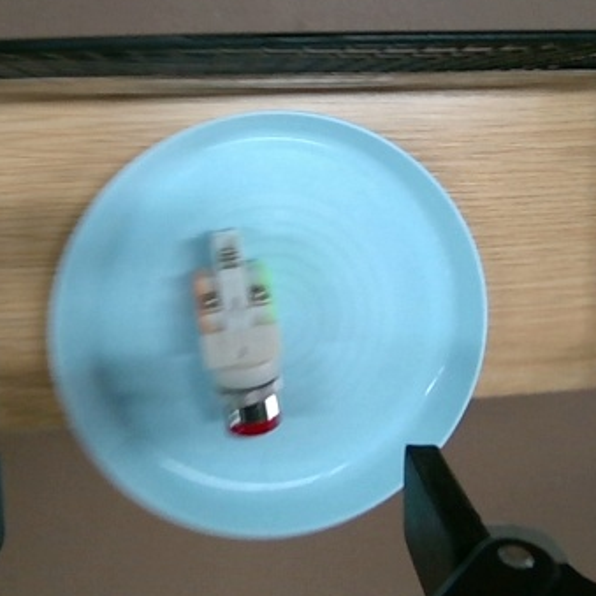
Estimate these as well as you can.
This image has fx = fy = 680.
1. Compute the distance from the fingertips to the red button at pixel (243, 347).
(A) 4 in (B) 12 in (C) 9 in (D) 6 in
A
